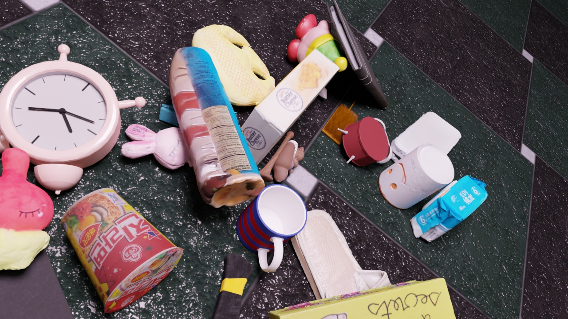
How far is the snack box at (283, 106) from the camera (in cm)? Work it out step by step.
Endpoints: (326, 57), (248, 146)
Actual size ≈ 19.5 cm
Size in the image = √((326 − 248)² + (146 − 57)²) = 118 px
Focal length ≈ 410 px
Depth = focal length × actual size ÷ size in the image = 410 × 19.5 ÷ 118 = 67.8 cm
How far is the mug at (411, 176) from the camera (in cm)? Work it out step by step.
Endpoints: (384, 198), (448, 157)
Actual size ≈ 13.6 cm
Size in the image = √((448 − 384)² + (198 − 157)²) = 76 px
Depth = focal length × actual size ÷ size in the image = 410 × 13.6 ÷ 76 = 73.4 cm
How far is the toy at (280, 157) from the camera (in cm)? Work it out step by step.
Endpoints: (293, 133), (261, 177)
Actual size ≈ 8.7 cm
Size in the image = √((293 − 261)² + (177 − 133)²) = 54 px
Depth = focal length × actual size ÷ size in the image = 410 × 8.7 ÷ 54 = 66.1 cm
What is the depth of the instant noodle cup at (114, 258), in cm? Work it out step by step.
Endpoints: (96, 190), (147, 292)
Actual size ≈ 12.9 cm
Size in the image = √((147 − 96)² + (292 − 190)²) = 114 px
Depth = focal length × actual size ÷ size in the image = 410 × 12.9 ÷ 114 = 46.4 cm
